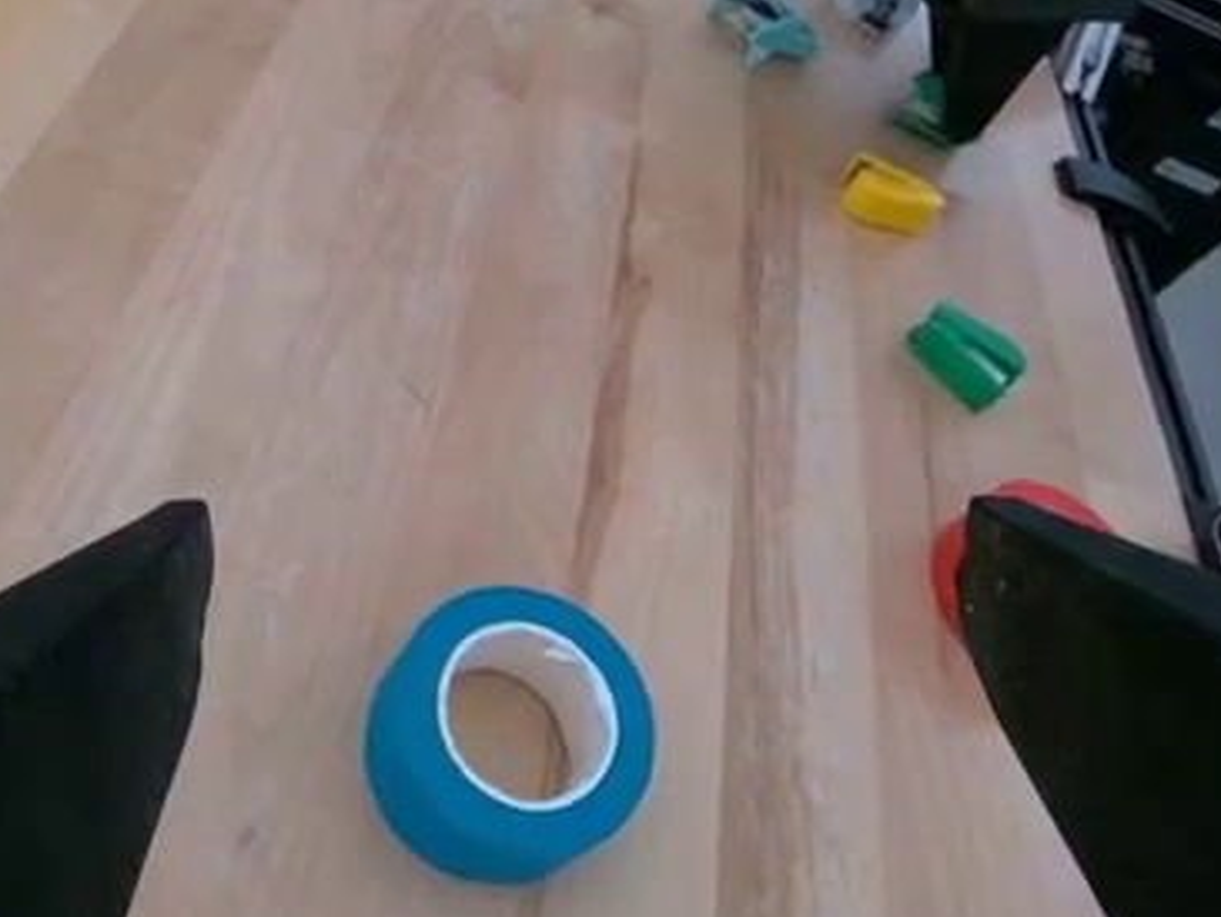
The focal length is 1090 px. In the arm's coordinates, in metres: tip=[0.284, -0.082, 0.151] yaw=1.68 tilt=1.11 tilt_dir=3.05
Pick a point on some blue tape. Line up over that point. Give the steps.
Blue tape: at (516, 731)
Going straight down, the gripper lands at: (248, 907)
Offset right in the picture: about 0.058 m
Offset up in the picture: about 0.043 m
Picture right, in the arm's axes = (cos(yaw), sin(yaw)) = (cos(1.68), sin(1.68)) = (-0.109, 0.994)
Picture up, in the arm's axes = (-sin(yaw), cos(yaw)) = (-0.994, -0.109)
Move = offset right * picture right + offset up * picture up = 0.058 * (-0.109, 0.994) + 0.043 * (-0.994, -0.109) = (-0.049, 0.053) m
New position = tip + move = (0.284, -0.082) + (-0.049, 0.053) = (0.235, -0.029) m
Distance to move = sqrt((-0.049)^2 + 0.053^2) = 0.072 m
Lined up already (within 0.02 m)? 0.072 >= 0.02, so no
